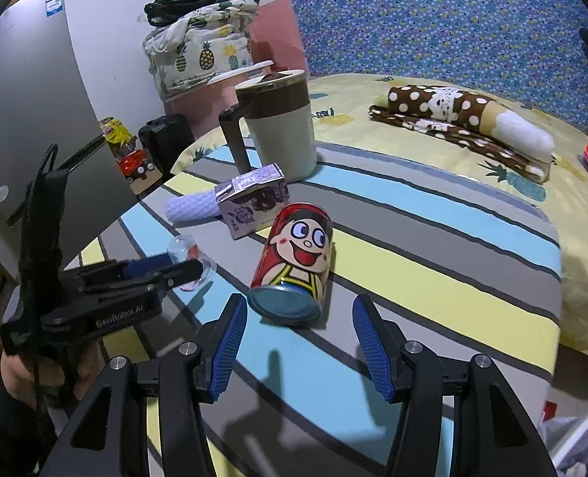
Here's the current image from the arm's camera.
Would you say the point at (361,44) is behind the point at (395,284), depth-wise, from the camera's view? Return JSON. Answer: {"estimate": true}
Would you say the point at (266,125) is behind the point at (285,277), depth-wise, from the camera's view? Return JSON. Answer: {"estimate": true}
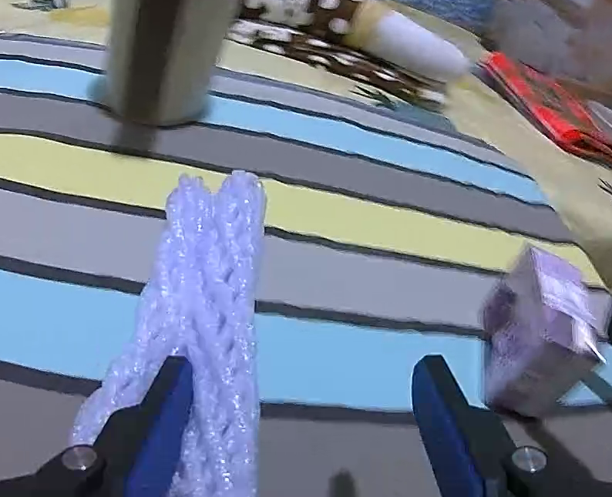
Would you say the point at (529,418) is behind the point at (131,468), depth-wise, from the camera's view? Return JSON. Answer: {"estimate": true}
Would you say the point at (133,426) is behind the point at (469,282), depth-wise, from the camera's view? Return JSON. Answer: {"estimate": false}
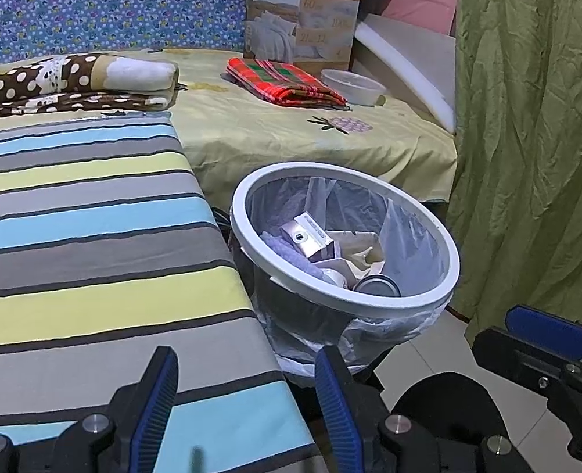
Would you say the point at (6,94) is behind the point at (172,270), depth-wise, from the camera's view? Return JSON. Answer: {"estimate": true}
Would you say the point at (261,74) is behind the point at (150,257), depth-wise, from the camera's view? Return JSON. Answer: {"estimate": true}
